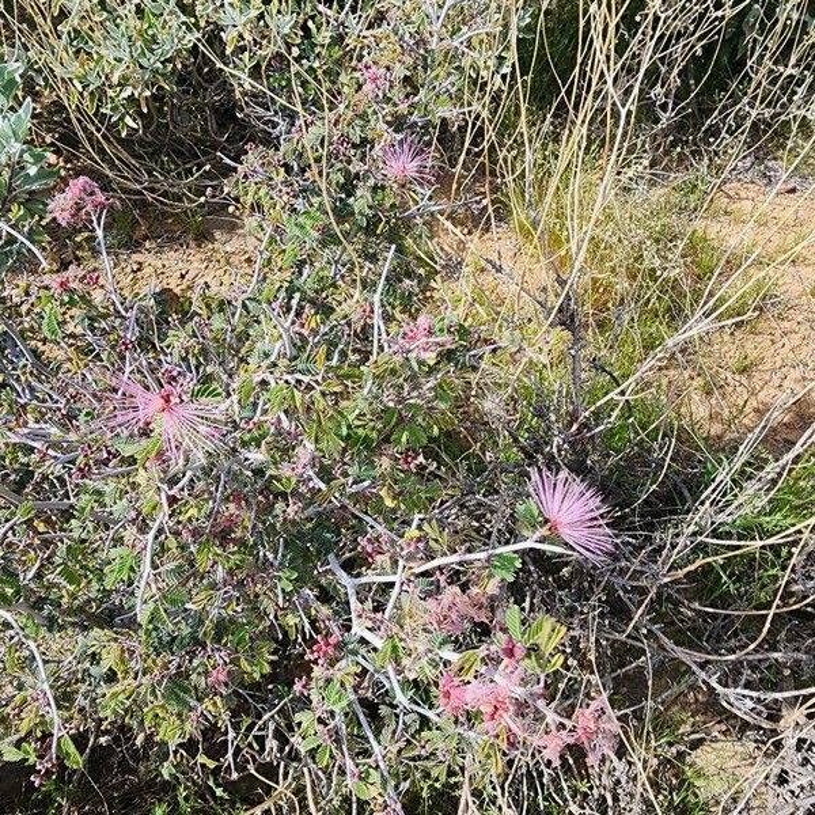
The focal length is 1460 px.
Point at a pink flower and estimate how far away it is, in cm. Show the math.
Pixel: (167, 414)
Endpoints: (113, 400), (219, 433)
Apparent size = √((219 − 113)² + (433 − 400)²) = 111 px
Physical size ≈ 4.9 cm
Depth = focal length × physical size / apparent size = 1460 × 4.9 / 111 = 64.5 cm
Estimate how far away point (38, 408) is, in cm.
80.5
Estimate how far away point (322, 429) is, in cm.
67.7
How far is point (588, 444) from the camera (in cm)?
89.1
